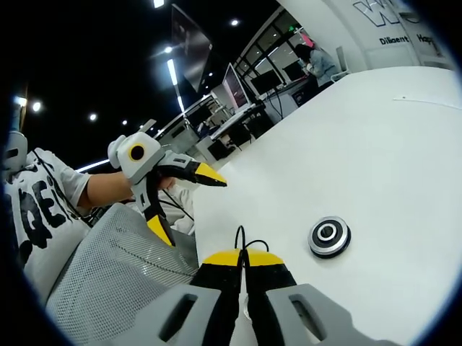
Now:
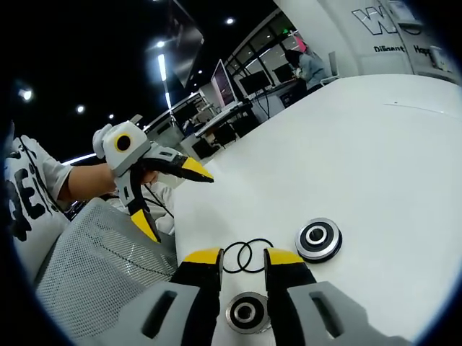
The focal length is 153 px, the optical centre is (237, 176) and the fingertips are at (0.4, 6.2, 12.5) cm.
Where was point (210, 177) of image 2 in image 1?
[223, 182]
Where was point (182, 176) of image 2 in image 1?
[197, 182]
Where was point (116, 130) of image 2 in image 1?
[129, 141]
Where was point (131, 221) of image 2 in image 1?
[147, 227]
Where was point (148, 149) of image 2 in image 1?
[162, 157]
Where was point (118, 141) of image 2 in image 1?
[131, 151]
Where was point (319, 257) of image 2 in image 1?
[329, 252]
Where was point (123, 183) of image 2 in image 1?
[139, 190]
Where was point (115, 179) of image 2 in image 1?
[131, 187]
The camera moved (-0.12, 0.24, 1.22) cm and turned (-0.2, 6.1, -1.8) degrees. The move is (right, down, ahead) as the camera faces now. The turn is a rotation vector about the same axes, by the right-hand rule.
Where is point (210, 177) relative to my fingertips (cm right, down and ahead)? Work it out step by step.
Same point in image 1: (223, 182)
Lens distortion: small
Corrected for the turn = (223, 182) rotated by (0.2, -6.1, 1.8) degrees = (206, 181)
Disparity in x = 206 − 210 = -4 px, too small to triangulate
Depth ≈ 19.0 cm
Right of the camera = (x − centre x) × depth ÷ focal length = (210 − 237) × 19.0 ÷ 153 = -3.4 cm
Down from the camera = (y − centre y) × depth ÷ focal length = (177 − 176) × 19.0 ÷ 153 = 0.1 cm
Offset = (right, down, depth) − fingertips = (-3.4, 0.1, 19.0) − (0.4, 6.2, 12.5) = (-3.8, -6.1, 6.5) cm
Between the fingers? no
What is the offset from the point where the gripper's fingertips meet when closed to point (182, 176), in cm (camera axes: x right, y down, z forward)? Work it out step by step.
Same point in image 1: (197, 182)
Lens distortion: small
Corrected for the turn = (197, 182) rotated by (0.2, -6.1, 1.8) degrees = (179, 180)
Disparity in y = 180 − 176 = 4 px, too small to triangulate
Depth ≈ 20.3 cm
Right of the camera ≈ -7.6 cm
Down from the camera ≈ 0.1 cm
Offset = (right, down, depth) − fingertips = (-7.6, 0.1, 20.3) − (0.4, 6.2, 12.5) = (-8.0, -6.1, 7.8) cm
Between the fingers? no
